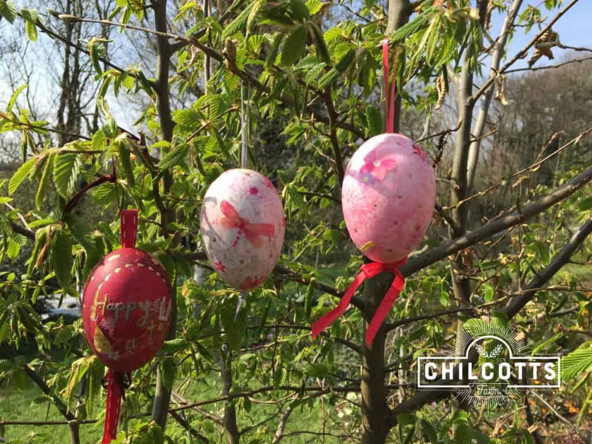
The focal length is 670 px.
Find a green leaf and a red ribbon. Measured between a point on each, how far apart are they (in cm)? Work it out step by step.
Green leaf: pixel (62, 257), depth ≈ 34.5 cm
Red ribbon: pixel (381, 307), depth ≈ 36.4 cm
Gap across the image ≈ 17.0 cm
Depth gap = 36.4 - 34.5 = 1.9 cm
Distance = sqrt(gap across the image^2 + depth gap^2) = sqrt(17.0^2 + 1.9^2) = 17.1 cm
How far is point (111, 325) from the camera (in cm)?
35.7
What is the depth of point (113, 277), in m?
0.36
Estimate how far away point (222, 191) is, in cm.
36.5
